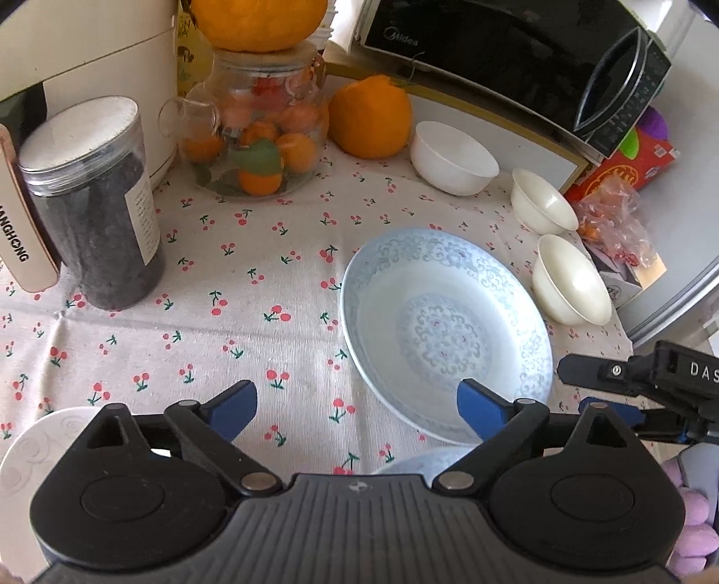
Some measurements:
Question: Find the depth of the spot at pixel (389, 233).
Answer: Approximately 251 mm.

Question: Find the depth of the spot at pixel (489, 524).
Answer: Approximately 46 mm.

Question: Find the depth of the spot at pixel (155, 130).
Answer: Approximately 191 mm.

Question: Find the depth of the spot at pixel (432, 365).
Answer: Approximately 228 mm.

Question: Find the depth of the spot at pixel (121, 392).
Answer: Approximately 158 mm.

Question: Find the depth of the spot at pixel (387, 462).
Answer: Approximately 185 mm.

